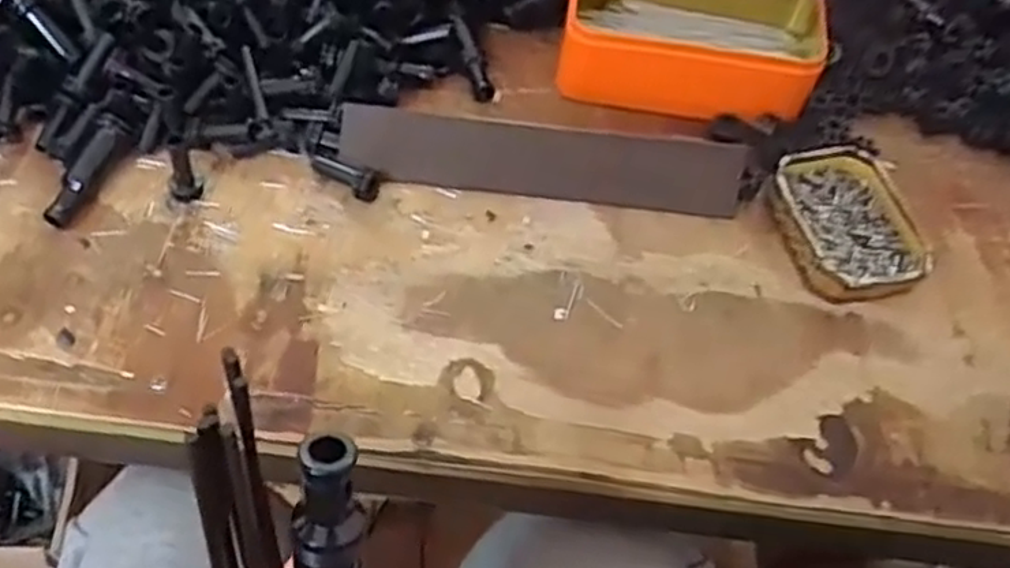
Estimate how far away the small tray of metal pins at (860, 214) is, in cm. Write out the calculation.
Edges: (804, 150), (884, 297)
Actual size ~ 8.9 cm
Size in the image = sqrt((884 - 804)**2 + (297 - 150)**2) = 167 px
Focal length ~ 890 px
Distance from the camera = focal length * actual size / size in the image = 890 * 8.9 / 167 = 47.4 cm
